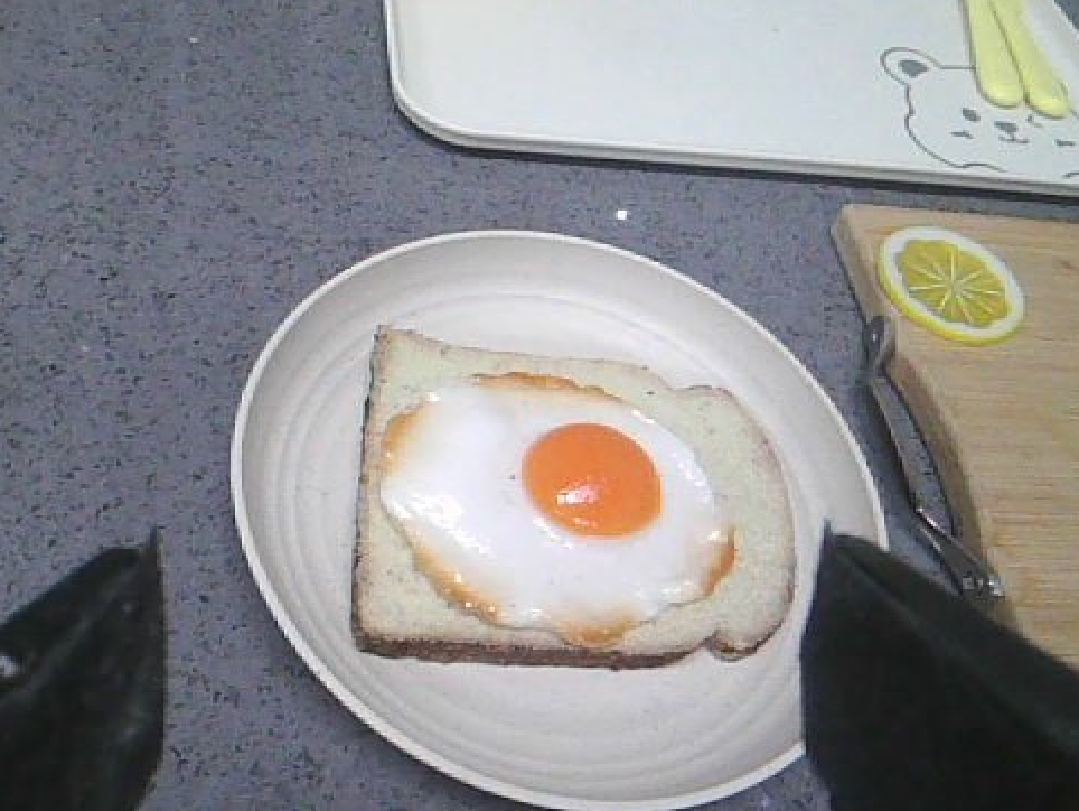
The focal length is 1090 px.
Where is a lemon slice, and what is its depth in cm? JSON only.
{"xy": [950, 283], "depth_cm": 42.6}
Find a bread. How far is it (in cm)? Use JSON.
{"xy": [401, 617], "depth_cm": 29.4}
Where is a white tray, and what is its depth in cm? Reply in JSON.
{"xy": [755, 19], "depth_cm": 55.2}
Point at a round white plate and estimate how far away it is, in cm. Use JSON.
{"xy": [681, 735], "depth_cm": 30.2}
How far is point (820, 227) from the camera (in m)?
0.46
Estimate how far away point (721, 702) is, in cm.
31.1
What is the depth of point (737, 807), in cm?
29.6
